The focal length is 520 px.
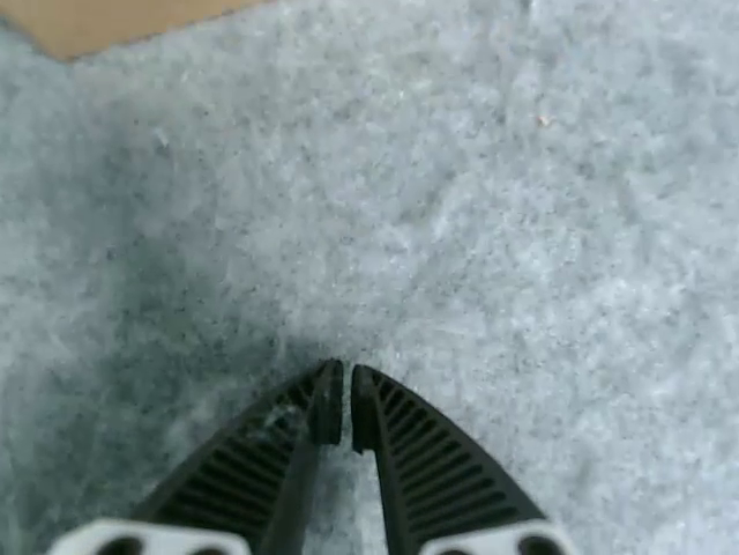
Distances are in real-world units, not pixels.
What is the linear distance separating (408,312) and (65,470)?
0.333ft

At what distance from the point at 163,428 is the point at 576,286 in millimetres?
118

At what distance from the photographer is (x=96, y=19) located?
157mm

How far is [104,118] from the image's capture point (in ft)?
0.54

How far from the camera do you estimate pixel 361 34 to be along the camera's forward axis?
0.16m

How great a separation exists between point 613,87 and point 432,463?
122mm

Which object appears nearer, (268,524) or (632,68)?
(268,524)

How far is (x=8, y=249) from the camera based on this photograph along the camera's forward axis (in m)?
0.15

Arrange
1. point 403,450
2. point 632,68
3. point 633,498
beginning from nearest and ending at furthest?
point 403,450, point 633,498, point 632,68

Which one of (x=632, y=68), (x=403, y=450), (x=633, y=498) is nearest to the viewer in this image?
(x=403, y=450)

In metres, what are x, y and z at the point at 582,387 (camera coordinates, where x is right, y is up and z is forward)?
(0.052, -0.029, 0.136)

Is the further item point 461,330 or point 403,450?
point 461,330

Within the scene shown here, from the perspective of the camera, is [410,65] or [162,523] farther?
[410,65]

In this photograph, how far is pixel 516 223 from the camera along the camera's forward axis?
0.15m

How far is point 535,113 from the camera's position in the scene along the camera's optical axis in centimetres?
15.3

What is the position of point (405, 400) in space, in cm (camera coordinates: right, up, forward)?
(0.5, -2.6, 11.0)

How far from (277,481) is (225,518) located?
0.44 inches

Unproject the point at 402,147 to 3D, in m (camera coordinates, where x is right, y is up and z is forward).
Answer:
(0.006, 0.038, 0.153)

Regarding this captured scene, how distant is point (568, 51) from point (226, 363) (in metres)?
0.14

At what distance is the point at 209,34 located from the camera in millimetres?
167

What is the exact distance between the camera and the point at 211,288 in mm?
149

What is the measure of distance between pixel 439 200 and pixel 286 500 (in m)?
0.09

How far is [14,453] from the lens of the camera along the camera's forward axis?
0.466ft
